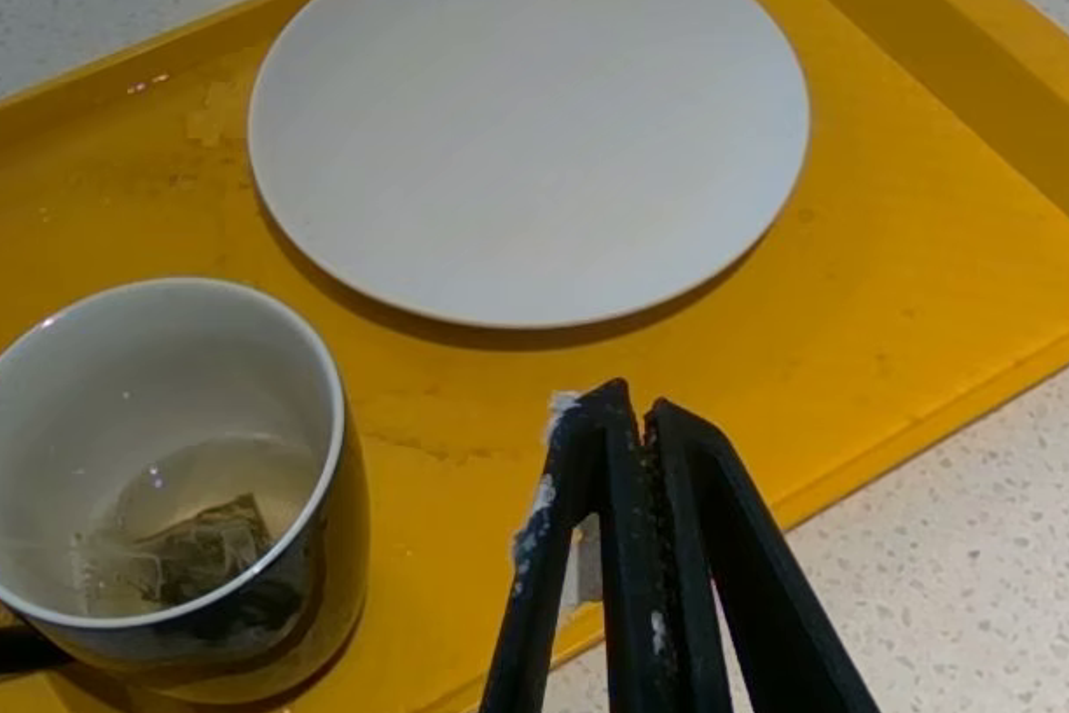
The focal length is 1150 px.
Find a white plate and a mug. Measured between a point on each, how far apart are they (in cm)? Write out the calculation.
White plate: at (528, 121), depth ≈ 42.6 cm
Mug: at (156, 488), depth ≈ 31.5 cm
Offset in the image plane ≈ 16.9 cm
Depth offset = 42.6 - 31.5 = 11.1 cm
Straight-line distance = √(offset in the image plane² + depth offset²) = √(16.9² + 11.1²) = 20.2 cm
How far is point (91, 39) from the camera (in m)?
0.466
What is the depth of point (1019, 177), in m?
0.421
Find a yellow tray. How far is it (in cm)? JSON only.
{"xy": [954, 266], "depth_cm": 40.1}
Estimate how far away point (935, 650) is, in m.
0.332
